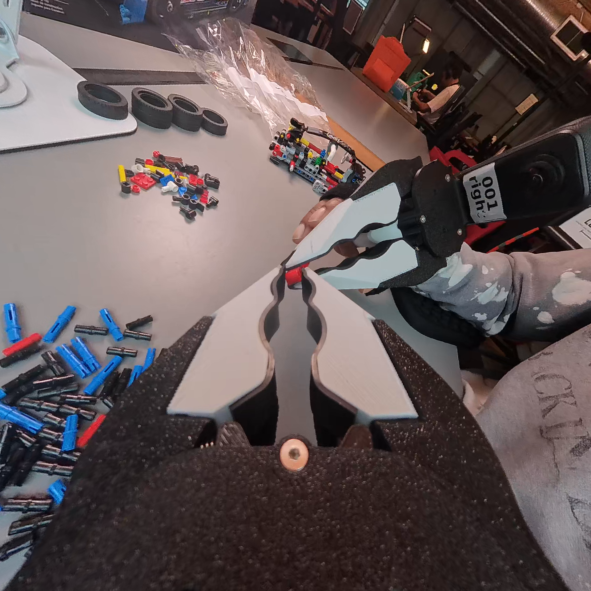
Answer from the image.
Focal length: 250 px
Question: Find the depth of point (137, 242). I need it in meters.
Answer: Close to 0.207 meters.

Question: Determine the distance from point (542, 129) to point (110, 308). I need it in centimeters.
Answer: The distance is about 712.2 centimeters.

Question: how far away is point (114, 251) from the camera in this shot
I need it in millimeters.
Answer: Somewhere near 193 millimeters.

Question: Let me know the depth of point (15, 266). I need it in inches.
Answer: 6.2 inches, roughly.

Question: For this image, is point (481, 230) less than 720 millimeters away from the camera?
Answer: no

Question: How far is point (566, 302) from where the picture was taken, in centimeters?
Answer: Estimated at 30.6 centimeters.

